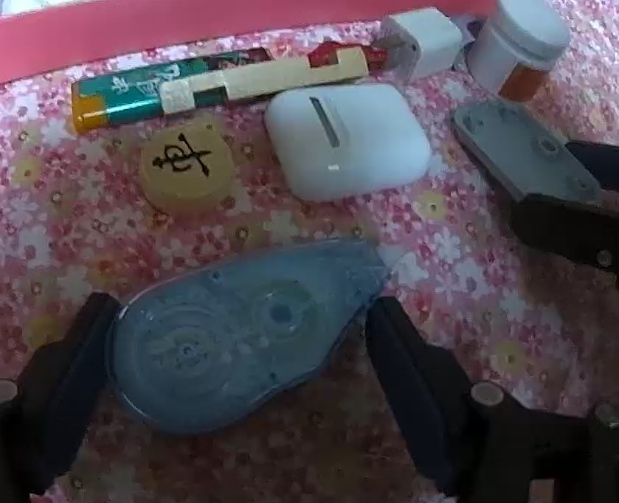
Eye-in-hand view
Prompt: How far away does the blue correction-tape dispenser at 245,332 sit from the point where this was shot? Report lengths in cm. Just the number.
Response: 10.9

Prompt: is the wooden strip at 266,79 further away than 7 cm from cam
Return a boolean.
Response: true

Prompt: distance camera the pink tray at 229,9
Report lengths in cm. Just the number.
Response: 16.3

Prompt: Which has the larger depth value, point 9,456 or point 68,7?
Response: point 68,7

Prompt: When you look at this picture and think about how far things are from the camera, which would you say is nearer, the green lighter at 141,93 or point 80,467?
Response: point 80,467

Prompt: What's the distance between the green lighter at 141,93 and point 88,17? Report lengths in cm. Just the number.
Response: 3.9

